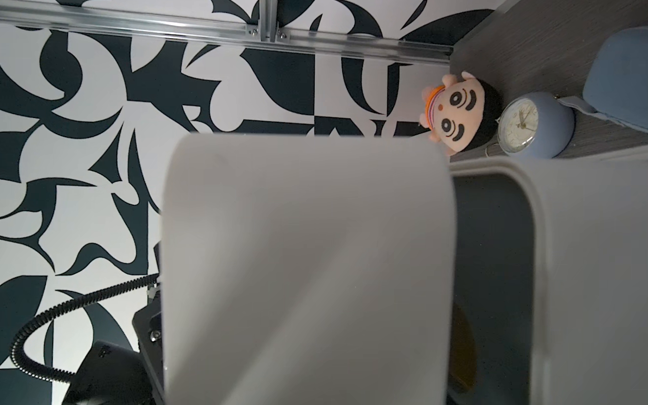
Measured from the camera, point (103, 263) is 0.640 m away.
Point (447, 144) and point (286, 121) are 0.327 m apart.
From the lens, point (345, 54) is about 0.719 m away.
